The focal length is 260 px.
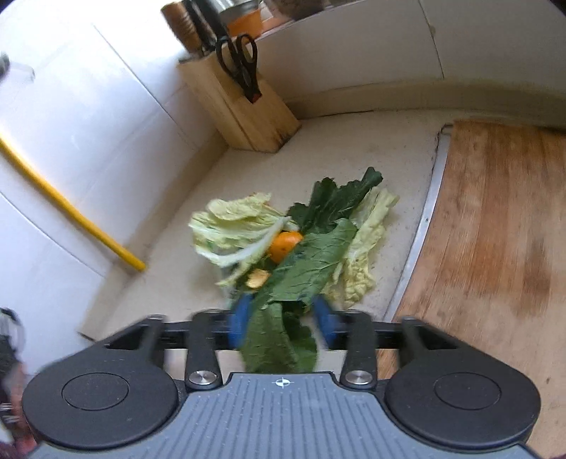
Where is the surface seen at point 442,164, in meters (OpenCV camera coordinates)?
(0.161, -0.075, 0.230)

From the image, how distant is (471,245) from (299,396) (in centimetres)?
17.1

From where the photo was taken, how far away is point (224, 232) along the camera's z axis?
30.5cm

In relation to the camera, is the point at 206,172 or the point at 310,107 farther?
the point at 206,172

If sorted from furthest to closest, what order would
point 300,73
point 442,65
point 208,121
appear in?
point 208,121 → point 300,73 → point 442,65

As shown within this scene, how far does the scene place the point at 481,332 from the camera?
12.4 cm

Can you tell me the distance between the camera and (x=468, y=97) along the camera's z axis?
243 mm

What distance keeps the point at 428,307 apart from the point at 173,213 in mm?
464

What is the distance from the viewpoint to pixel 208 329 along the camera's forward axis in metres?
0.082

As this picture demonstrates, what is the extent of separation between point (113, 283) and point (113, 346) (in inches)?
17.26

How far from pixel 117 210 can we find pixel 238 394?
0.474 meters

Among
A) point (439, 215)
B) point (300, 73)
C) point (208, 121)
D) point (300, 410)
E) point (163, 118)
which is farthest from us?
point (208, 121)

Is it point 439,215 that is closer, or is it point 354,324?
point 354,324

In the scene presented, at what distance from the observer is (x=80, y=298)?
1.251 ft

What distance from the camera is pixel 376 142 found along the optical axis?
31.0 cm

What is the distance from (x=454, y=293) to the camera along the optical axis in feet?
0.486

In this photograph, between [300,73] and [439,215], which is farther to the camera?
[300,73]

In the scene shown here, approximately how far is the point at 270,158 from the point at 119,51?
37.3cm

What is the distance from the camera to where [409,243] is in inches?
8.37

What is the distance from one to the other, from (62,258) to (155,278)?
0.628ft

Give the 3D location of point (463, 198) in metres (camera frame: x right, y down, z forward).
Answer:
(0.146, -0.033, 0.180)

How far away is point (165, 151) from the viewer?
1.520 feet

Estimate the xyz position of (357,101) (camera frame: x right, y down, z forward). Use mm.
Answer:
(112, -208, 357)
